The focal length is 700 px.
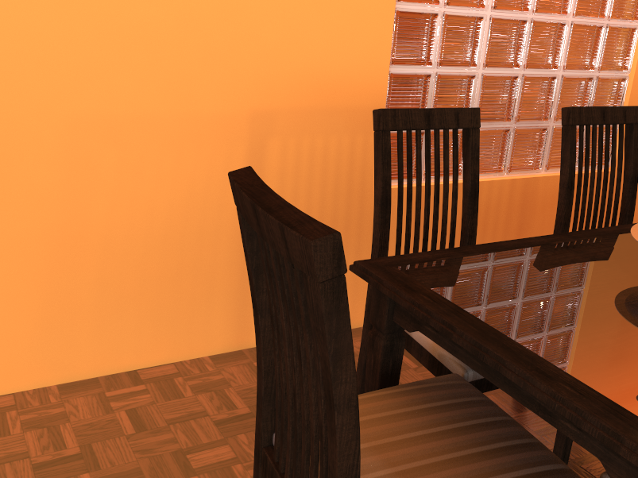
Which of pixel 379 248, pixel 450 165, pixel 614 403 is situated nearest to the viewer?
pixel 614 403

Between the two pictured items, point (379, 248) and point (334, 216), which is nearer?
point (379, 248)

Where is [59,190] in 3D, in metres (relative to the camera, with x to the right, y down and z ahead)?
(-0.62, -0.12, 1.72)

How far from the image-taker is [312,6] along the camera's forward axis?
188 cm

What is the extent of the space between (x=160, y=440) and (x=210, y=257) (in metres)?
0.53

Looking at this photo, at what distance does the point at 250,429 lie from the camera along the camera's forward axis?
5.69ft

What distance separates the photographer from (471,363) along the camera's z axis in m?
1.06

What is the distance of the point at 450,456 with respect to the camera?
3.23ft

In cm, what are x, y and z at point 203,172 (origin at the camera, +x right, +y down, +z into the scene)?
(-31, -18, 188)

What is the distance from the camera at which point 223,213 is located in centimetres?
195

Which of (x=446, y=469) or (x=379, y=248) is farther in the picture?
(x=379, y=248)

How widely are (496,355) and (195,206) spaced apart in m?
1.13

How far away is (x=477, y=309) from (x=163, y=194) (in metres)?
1.02

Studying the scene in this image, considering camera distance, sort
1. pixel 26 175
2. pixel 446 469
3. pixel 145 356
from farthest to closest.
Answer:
pixel 145 356 → pixel 26 175 → pixel 446 469

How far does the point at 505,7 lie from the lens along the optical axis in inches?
86.9

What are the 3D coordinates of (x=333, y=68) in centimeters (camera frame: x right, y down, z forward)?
(4, -47, 197)

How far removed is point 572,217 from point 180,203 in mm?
1541

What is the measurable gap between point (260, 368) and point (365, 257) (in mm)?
1248

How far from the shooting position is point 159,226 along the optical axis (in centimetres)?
187

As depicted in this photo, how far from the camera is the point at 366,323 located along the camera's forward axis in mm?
1621

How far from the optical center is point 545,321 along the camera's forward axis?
1.06m

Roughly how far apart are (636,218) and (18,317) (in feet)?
7.65

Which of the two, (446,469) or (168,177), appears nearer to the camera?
(446,469)
